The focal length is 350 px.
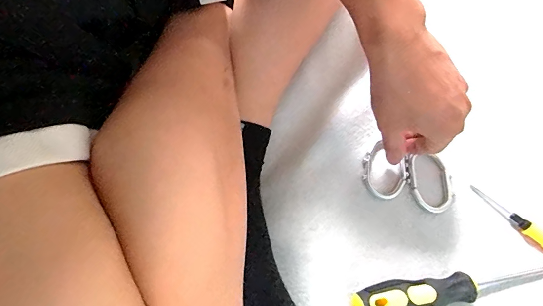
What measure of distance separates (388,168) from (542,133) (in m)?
0.58

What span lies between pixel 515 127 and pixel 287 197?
679 millimetres

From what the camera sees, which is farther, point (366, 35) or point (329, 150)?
point (329, 150)

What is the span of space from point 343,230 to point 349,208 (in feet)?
0.07

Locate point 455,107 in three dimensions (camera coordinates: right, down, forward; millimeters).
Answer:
(141, -36, 274)

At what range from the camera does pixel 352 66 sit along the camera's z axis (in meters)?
0.36

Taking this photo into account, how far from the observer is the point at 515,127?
77.9 centimetres

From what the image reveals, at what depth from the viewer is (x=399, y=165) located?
36.4cm

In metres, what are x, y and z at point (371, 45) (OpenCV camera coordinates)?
(0.075, -0.081, 0.260)

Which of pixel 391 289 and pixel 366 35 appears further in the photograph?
pixel 391 289

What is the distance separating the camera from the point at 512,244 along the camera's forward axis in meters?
0.35

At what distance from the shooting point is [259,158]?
335 mm

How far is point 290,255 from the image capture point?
319mm

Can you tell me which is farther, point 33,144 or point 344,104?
point 344,104

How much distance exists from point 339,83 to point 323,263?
0.591ft

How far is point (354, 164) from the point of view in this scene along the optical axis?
0.36 m

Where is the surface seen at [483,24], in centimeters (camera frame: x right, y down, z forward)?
(42.8, -26.1, 71.2)

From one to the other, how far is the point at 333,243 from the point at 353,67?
0.18 m

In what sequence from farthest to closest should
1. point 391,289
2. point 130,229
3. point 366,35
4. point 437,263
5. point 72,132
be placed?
point 437,263 > point 391,289 > point 366,35 > point 72,132 > point 130,229

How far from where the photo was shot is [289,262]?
1.037 ft

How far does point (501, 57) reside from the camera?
0.75m

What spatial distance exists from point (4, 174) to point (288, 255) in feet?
0.74

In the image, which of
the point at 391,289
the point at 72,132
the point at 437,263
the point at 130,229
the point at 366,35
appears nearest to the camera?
the point at 130,229
